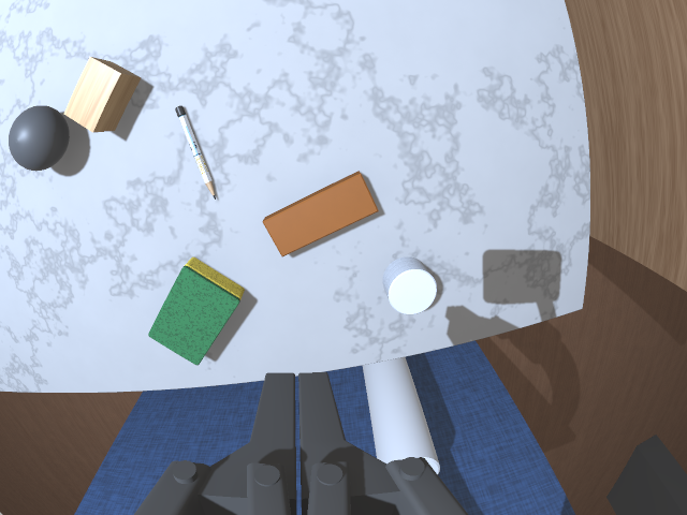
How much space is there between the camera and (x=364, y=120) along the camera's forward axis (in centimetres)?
30.8

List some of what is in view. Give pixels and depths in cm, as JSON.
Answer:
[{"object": "pencil", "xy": [194, 148], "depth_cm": 29.7}, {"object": "ball", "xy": [39, 137], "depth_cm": 22.9}, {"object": "block", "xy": [320, 214], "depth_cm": 31.5}, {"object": "cylinder", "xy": [409, 285], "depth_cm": 32.9}, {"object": "sponge", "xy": [195, 310], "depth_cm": 32.8}]

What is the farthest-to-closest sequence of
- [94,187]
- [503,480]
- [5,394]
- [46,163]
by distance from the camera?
[5,394], [503,480], [94,187], [46,163]

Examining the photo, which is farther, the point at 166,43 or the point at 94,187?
the point at 94,187

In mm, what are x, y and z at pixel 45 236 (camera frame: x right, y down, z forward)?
(-343, -25, 317)

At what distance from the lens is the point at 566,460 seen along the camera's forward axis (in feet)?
5.888

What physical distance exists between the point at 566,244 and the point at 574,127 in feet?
0.428

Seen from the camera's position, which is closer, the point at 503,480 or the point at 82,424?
the point at 503,480

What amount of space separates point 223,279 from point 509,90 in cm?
33.9

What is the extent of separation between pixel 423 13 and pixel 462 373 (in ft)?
2.460

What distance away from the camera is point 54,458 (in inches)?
62.04

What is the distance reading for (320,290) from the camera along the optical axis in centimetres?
36.2

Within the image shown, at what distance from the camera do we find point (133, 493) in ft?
1.831

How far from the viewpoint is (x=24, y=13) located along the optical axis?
22.2 cm

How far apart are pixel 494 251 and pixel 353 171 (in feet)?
0.559

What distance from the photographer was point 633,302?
139.0 cm

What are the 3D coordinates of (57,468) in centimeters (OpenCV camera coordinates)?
(-190.9, 148.0, 161.6)

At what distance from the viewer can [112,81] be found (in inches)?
9.35
